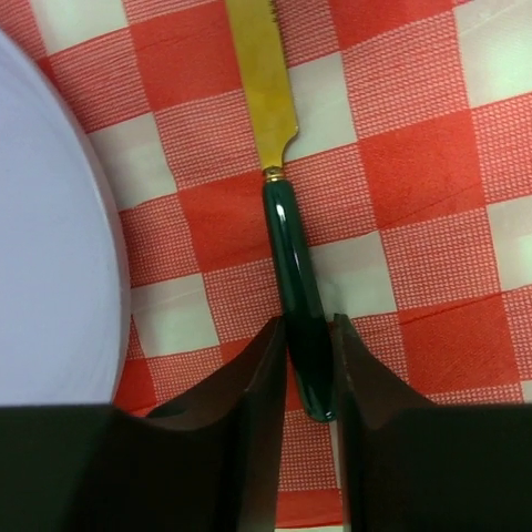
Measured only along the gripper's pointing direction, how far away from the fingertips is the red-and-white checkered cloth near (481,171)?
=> 2.3 centimetres
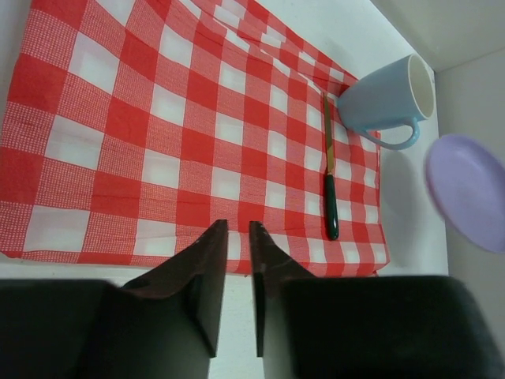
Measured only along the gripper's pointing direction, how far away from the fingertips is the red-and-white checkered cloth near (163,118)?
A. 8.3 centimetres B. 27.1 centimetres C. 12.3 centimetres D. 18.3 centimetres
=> C
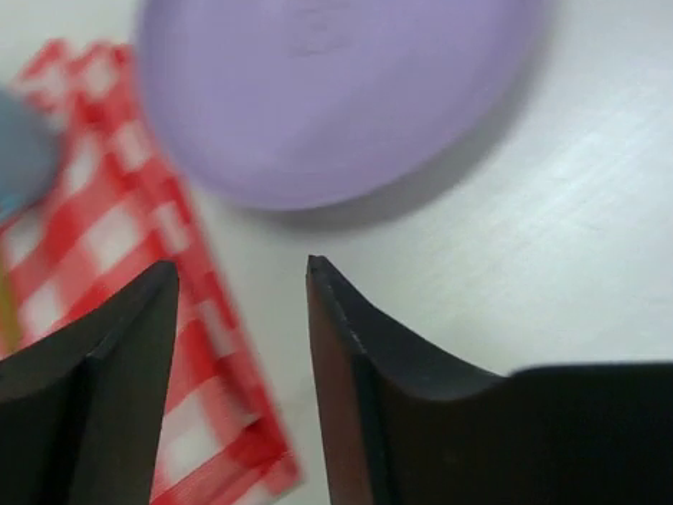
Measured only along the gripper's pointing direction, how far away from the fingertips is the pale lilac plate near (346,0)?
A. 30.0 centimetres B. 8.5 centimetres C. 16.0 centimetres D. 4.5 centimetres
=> C
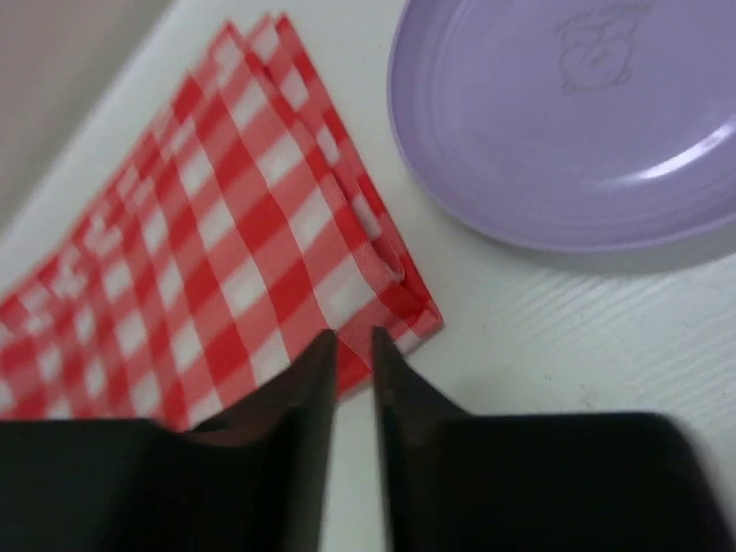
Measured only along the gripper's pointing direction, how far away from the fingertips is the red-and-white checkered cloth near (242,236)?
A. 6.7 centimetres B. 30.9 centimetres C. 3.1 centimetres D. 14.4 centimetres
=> D
